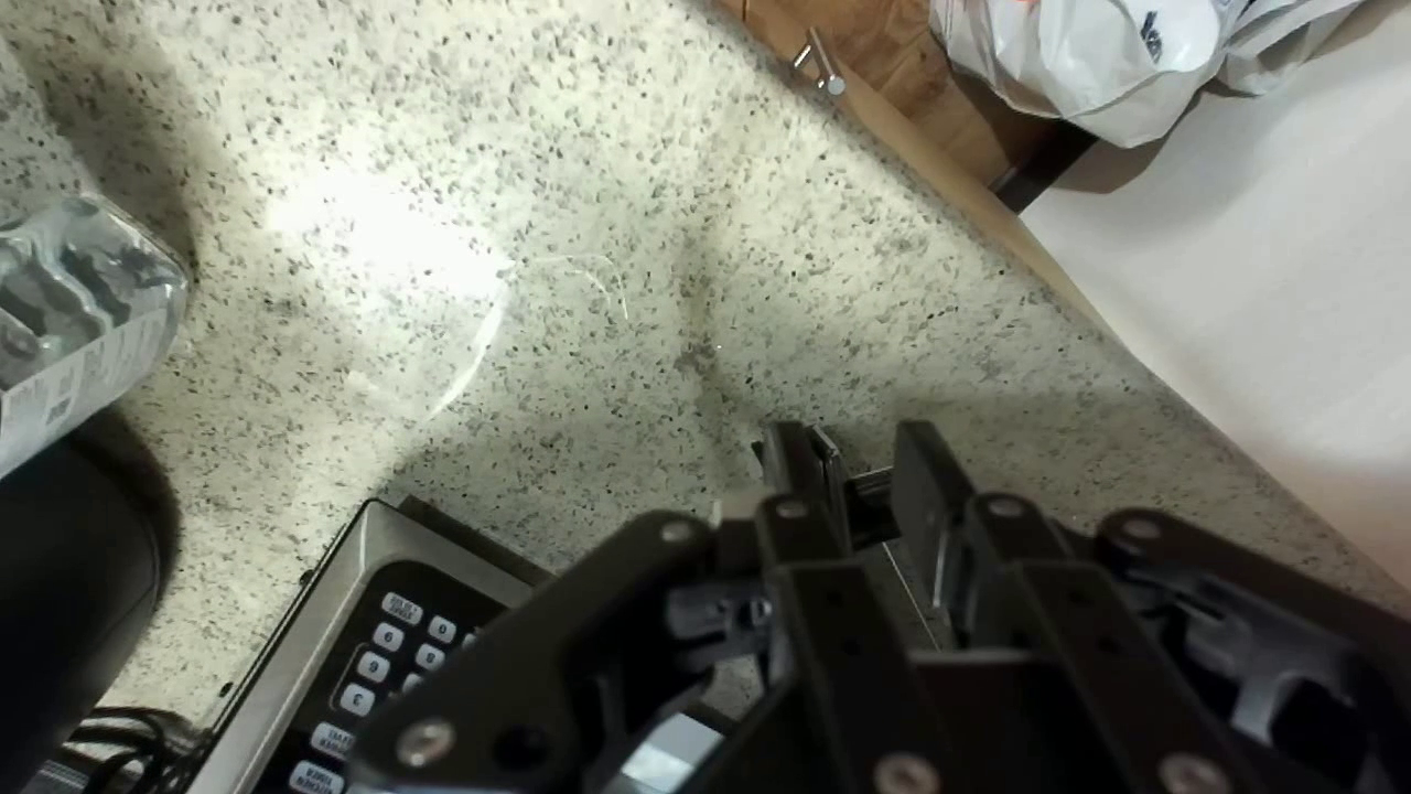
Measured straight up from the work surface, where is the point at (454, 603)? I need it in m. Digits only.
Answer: 0.063
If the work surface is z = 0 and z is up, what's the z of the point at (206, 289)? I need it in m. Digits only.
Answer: 0.000
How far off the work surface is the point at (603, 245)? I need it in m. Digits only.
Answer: 0.000
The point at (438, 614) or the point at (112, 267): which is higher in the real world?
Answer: point at (438, 614)
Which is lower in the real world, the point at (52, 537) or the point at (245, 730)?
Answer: point at (52, 537)
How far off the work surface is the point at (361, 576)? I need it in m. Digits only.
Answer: 0.073
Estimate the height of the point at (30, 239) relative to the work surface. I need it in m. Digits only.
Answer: 0.035
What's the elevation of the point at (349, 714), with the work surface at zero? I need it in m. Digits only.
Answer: 0.130
